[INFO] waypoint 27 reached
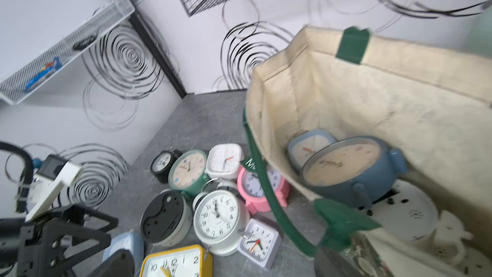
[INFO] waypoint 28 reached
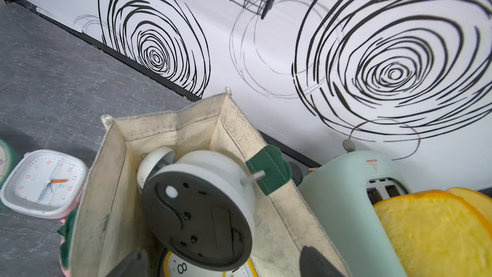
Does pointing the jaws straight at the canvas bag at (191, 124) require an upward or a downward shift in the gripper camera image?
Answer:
Up
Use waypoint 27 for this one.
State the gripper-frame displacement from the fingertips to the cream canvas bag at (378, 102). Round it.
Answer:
Right by 8 inches, up by 1 inch, forward by 8 inches
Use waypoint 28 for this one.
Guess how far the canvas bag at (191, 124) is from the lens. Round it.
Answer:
About 8 inches
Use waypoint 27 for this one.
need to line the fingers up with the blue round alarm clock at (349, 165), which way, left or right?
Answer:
Right
